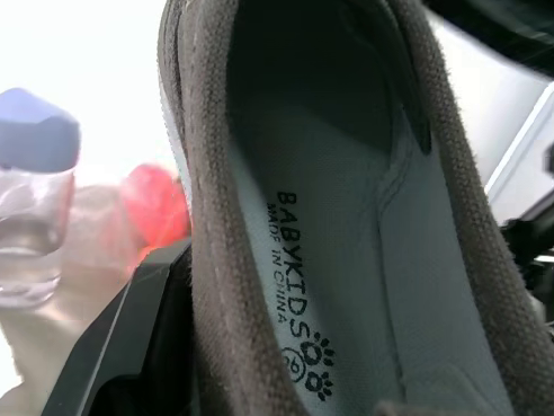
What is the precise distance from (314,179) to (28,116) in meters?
0.23

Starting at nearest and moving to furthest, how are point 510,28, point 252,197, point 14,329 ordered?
point 510,28 < point 252,197 < point 14,329

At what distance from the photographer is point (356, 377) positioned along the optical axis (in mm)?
97

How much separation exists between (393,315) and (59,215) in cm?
26.9

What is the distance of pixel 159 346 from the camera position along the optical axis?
62mm

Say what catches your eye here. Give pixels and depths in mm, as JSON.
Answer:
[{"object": "blue-capped bottle", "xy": [21, 218], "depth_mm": 287}, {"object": "shoe", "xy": [354, 241], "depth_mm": 113}]

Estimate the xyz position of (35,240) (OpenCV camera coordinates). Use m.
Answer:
(-0.167, 0.023, 0.299)

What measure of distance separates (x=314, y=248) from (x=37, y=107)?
0.783ft

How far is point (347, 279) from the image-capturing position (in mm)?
110

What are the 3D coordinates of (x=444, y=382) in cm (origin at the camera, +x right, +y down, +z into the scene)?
(2.8, 2.9, 7.2)

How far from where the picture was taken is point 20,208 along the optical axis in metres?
0.28

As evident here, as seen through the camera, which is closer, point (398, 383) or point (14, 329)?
point (398, 383)

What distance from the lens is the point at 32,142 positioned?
0.27 metres

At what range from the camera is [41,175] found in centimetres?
28.3

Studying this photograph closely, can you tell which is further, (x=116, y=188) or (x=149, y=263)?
(x=116, y=188)

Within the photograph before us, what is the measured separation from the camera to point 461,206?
0.07m

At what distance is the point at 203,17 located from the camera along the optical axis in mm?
69

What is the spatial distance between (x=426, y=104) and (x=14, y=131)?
265 millimetres
